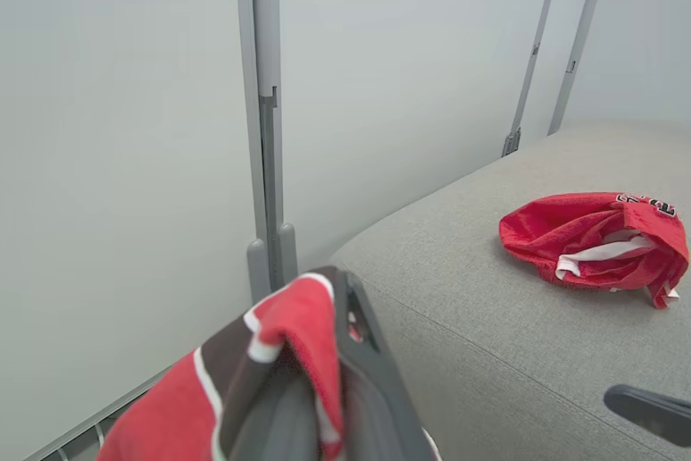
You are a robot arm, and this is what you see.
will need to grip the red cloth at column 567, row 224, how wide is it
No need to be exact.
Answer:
103 millimeters.
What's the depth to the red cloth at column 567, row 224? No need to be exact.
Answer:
472 millimeters.
